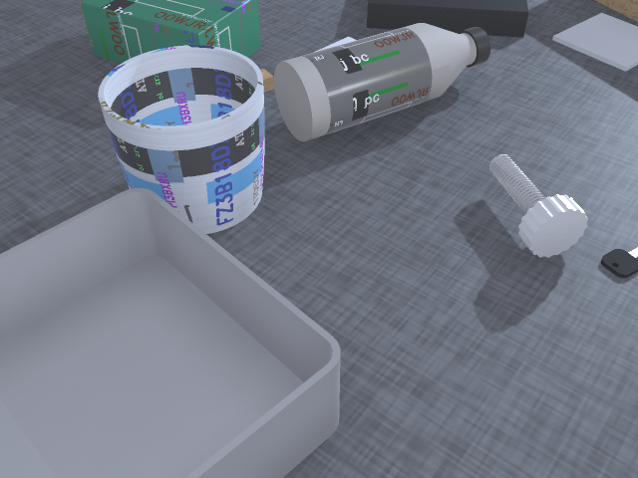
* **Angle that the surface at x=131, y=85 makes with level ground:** 88 degrees
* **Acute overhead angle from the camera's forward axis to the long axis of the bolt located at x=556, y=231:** 16 degrees
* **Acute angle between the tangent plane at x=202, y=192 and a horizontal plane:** 85 degrees
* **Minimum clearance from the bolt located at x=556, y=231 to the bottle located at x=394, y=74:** 92 millimetres
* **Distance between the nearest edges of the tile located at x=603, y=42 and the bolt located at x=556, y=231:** 206 millimetres
